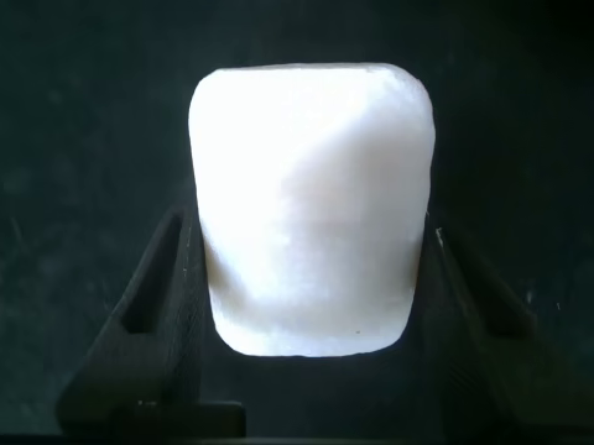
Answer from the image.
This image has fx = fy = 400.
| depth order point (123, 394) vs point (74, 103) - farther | point (74, 103) |
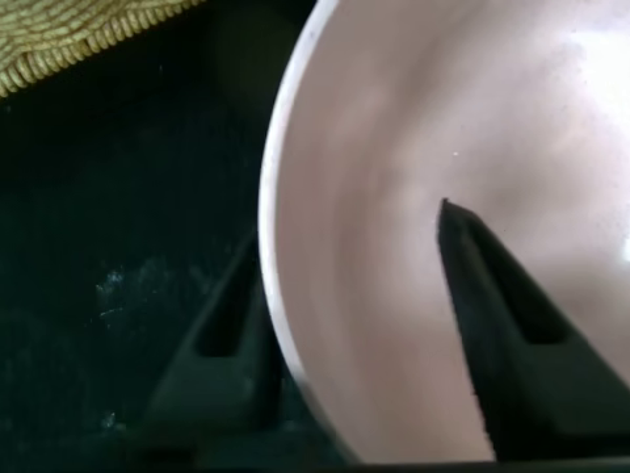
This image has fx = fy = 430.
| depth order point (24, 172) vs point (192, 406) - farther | point (24, 172) |
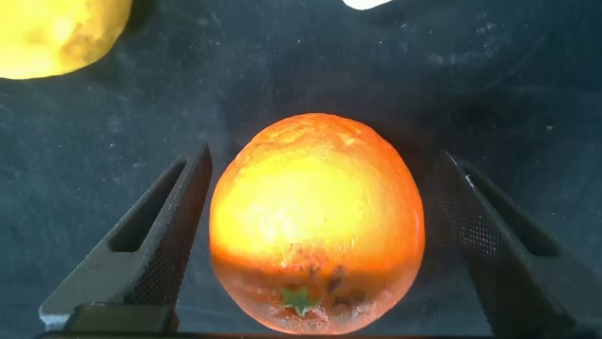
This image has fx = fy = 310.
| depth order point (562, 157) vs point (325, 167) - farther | point (562, 157) |
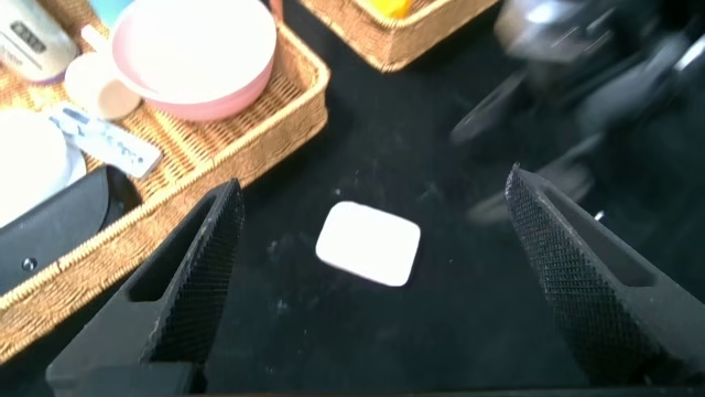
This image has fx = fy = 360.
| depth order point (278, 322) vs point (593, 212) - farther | point (593, 212) |
